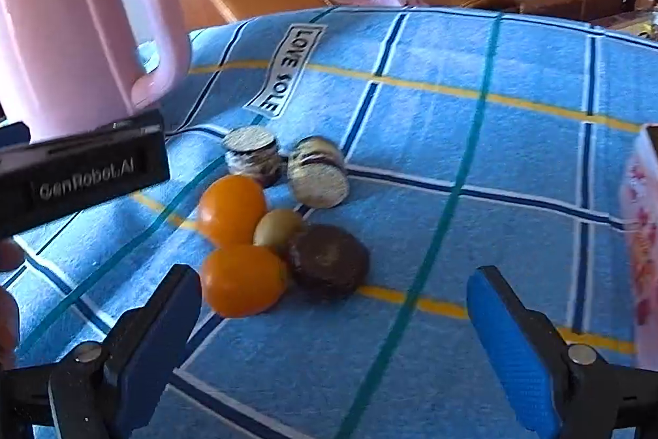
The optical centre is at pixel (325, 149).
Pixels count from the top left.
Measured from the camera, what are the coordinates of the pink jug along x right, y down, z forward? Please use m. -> (-0.194, -0.086, 0.226)
